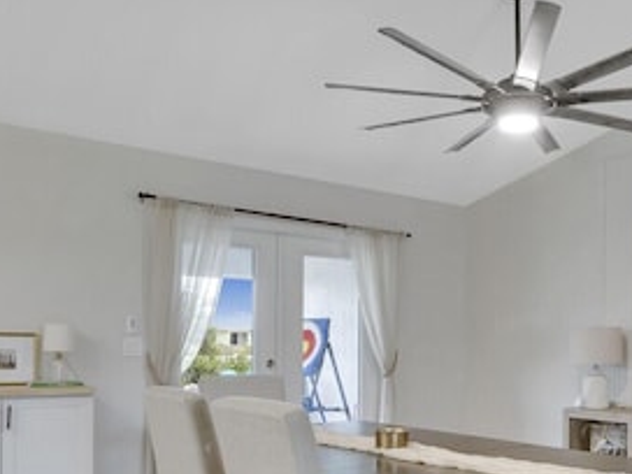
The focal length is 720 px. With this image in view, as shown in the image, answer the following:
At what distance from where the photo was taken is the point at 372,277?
5679 mm

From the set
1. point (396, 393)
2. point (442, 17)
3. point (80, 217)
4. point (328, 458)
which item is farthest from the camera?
point (396, 393)

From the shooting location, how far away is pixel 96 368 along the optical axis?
4.64 metres

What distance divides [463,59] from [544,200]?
75.4 inches

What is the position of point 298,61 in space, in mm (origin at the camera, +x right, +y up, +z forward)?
(-68, 964, 4180)

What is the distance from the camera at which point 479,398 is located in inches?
235

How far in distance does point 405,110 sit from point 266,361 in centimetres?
204

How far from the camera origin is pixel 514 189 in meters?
5.88

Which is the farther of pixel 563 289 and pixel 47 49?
pixel 563 289

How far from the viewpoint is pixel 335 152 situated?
519 cm

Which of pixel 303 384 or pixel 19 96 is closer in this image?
pixel 19 96

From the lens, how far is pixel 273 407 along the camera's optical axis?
6.18 feet

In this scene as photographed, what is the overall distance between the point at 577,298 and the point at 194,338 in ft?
9.21

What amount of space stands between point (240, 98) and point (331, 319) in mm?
1920

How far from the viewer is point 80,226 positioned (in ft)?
15.4

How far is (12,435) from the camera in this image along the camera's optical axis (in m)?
4.05

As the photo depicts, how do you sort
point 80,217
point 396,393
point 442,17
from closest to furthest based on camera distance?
point 442,17, point 80,217, point 396,393

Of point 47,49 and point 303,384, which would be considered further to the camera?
point 303,384

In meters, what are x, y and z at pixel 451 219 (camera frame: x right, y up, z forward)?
(1.21, 0.15, 6.25)

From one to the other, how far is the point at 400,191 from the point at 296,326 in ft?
4.72

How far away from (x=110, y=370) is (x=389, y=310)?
6.96 feet

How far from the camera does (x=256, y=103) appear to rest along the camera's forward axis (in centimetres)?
455

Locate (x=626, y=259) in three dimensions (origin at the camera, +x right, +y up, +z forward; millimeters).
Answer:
(2236, -153, 4877)
